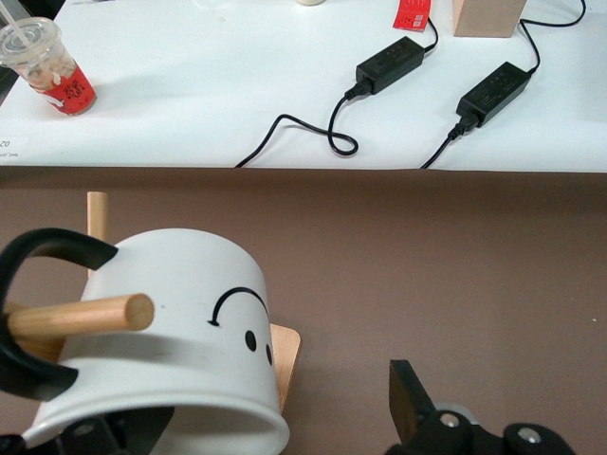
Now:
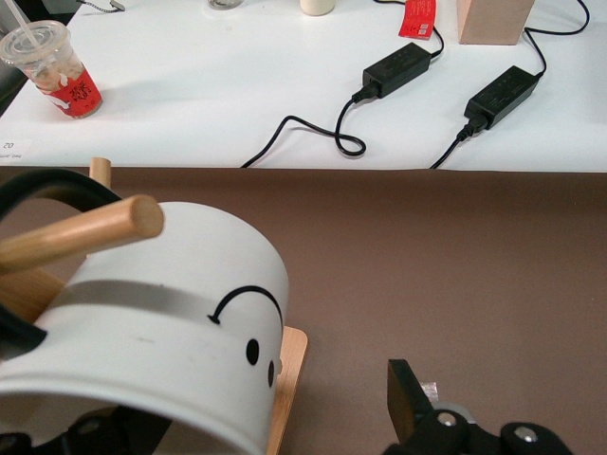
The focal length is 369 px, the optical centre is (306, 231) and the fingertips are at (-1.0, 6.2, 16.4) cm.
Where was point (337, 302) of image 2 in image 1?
[328, 302]
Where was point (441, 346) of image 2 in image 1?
[427, 344]
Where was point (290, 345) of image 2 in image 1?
[283, 344]
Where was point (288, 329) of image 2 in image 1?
[281, 328]
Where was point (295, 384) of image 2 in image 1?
[289, 380]
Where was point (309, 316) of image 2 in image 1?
[302, 315]
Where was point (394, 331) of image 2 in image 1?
[382, 329]
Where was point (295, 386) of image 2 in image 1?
[289, 382]
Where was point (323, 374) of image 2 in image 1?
[316, 371]
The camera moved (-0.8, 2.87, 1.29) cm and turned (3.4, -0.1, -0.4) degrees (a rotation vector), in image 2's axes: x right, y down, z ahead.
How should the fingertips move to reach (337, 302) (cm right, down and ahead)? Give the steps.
Same point in image 1: (328, 302)
Lens distortion: small
Corrected for the turn = (328, 302) rotated by (-3.4, 0.1, 0.4) degrees = (328, 325)
Shift in y = 325 - 302 = 23 px
Pixels from centre = 325 - 231 = 94 px
Depth = (focal length * move down - pixels from centre * move ahead) / shift = (369 * 2.87 - 94 * 1.29) / 23 = (1059.03 - 121.26) / 23 = 937.77 / 23 = 40.8 cm
Right of the camera = (x - centre x) * depth / focal length = (337 - 306) * 40.8 / 369 = 3.4 cm
Down from the camera = (y - centre y) * depth / focal length = (302 - 231) * 40.8 / 369 = 7.9 cm
From the fingertips = (right, down, depth) - fingertips = (3.4, 7.9, 40.8) - (-1.0, 6.2, 16.4) = (4.4, 1.7, 24.4) cm
Between the fingers? no
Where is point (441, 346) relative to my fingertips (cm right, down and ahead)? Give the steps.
Same point in image 1: (427, 344)
Lens distortion: small
Corrected for the turn = (427, 344) rotated by (-3.4, 0.1, 0.4) degrees = (429, 369)
Shift in y = 369 - 346 = 23 px
Pixels from centre = 369 - 231 = 138 px
Depth = (focal length * move down - pixels from centre * move ahead) / shift = (369 * 2.87 - 138 * 1.29) / 23 = (1059.03 - 178.02) / 23 = 881.01 / 23 = 38.3 cm
Right of the camera = (x - centre x) * depth / focal length = (441 - 306) * 38.3 / 369 = 14.0 cm
Down from the camera = (y - centre y) * depth / focal length = (346 - 231) * 38.3 / 369 = 11.9 cm
From the fingertips = (right, down, depth) - fingertips = (14.0, 11.9, 38.3) - (-1.0, 6.2, 16.4) = (15.0, 5.7, 21.9) cm
Between the fingers? no
